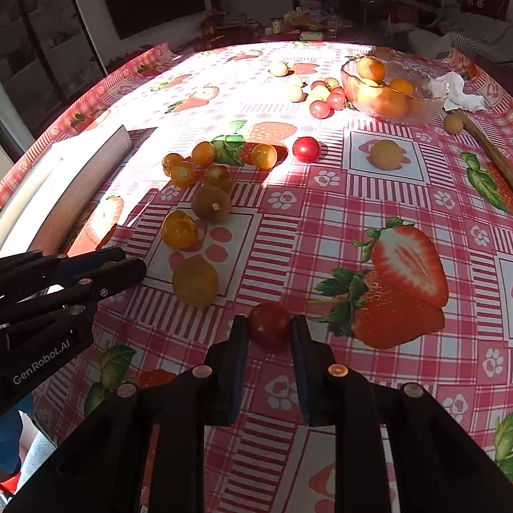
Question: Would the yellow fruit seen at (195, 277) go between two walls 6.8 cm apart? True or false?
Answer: True.

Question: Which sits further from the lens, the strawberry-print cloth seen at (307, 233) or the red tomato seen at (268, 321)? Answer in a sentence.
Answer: The farther one is the strawberry-print cloth.

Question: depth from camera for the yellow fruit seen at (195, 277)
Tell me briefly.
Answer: About 13.0 cm.

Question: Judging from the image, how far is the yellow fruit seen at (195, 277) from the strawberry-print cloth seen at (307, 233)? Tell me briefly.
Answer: Roughly 7.4 cm in a straight line.

